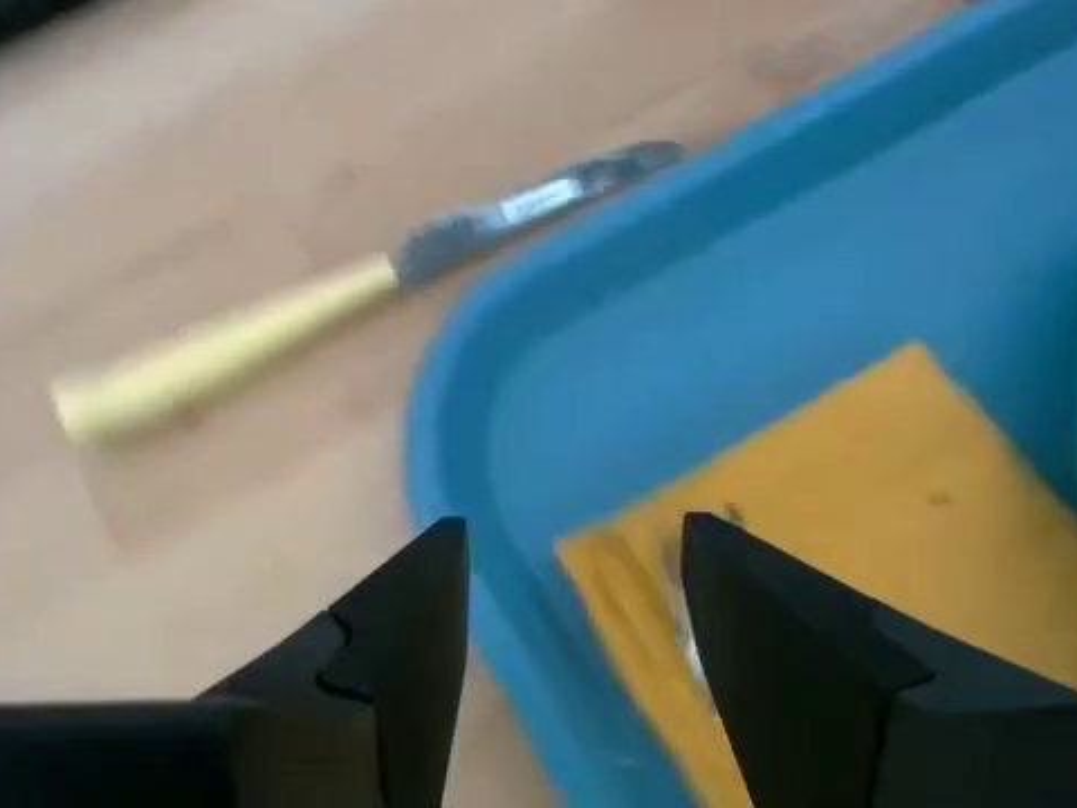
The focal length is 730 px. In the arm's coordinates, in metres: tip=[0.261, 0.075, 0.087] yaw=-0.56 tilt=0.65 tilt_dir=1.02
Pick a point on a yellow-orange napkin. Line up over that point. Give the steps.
Yellow-orange napkin: at (887, 485)
Spot straight below the gripper: (543, 584)
Gap right in the image ≈ 0.090 m
Gap up in the image ≈ 0.024 m
Image right, in the arm's axes = (cos(yaw), sin(yaw)) = (cos(-0.56), sin(-0.56)) = (0.847, -0.531)
Image up, in the arm's axes = (-sin(yaw), cos(yaw)) = (0.531, 0.847)
Move = gap right × image right + gap up × image up = 0.090 × (0.847, -0.531) + 0.024 × (0.531, 0.847) = (0.089, -0.027) m
New position = tip + move = (0.261, 0.075) + (0.089, -0.027) = (0.350, 0.048) m
Distance to move = √(0.089² + (-0.027)²) = 0.093 m
Already lined up (within 0.02 m)? 0.093 ≥ 0.02, so no
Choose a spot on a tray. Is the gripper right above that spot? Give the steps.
Tray: at (912, 212)
Spot straight below the gripper: (543, 584)
Gap right in the image ≈ 0.118 m
Gap up in the image ≈ 0.114 m
Image right, in the arm's axes = (cos(yaw), sin(yaw)) = (cos(-0.56), sin(-0.56)) = (0.847, -0.531)
Image up, in the arm's axes = (-sin(yaw), cos(yaw)) = (0.531, 0.847)
Move = gap right × image right + gap up × image up = 0.118 × (0.847, -0.531) + 0.114 × (0.531, 0.847) = (0.160, 0.034) m
New position = tip + move = (0.261, 0.075) + (0.160, 0.034) = (0.421, 0.109) m
Distance to move = √(0.160² + 0.034²) = 0.164 m
Lined up (within 0.02 m)? 0.164 ≥ 0.02, so no
